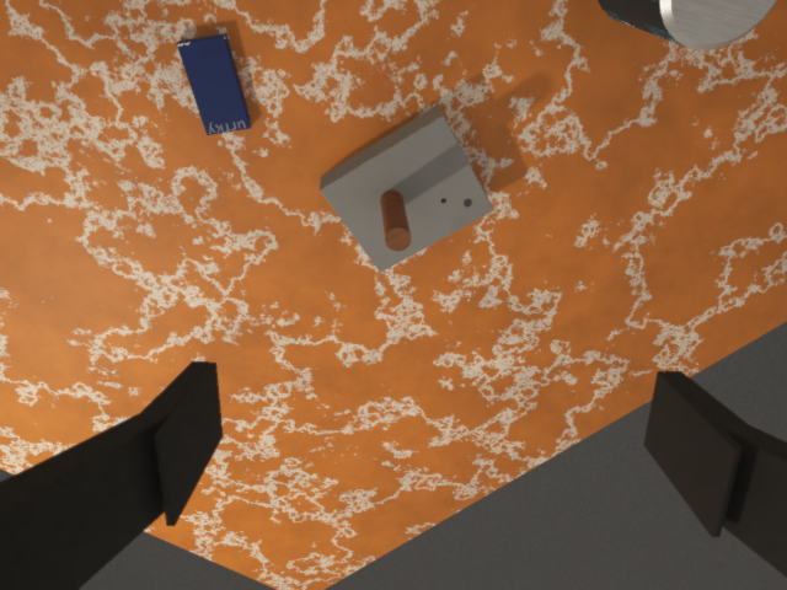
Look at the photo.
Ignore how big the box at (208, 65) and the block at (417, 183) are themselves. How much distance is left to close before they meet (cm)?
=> 6.8
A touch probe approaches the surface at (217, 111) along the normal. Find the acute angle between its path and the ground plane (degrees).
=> 90
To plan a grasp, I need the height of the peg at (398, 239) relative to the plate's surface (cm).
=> 6.8
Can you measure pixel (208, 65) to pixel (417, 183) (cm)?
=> 18.0
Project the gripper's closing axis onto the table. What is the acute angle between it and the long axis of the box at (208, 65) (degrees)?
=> 81
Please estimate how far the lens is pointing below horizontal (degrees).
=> 55
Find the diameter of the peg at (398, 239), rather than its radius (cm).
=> 1.9
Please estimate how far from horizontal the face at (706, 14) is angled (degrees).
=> 0
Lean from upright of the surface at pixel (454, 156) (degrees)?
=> 89
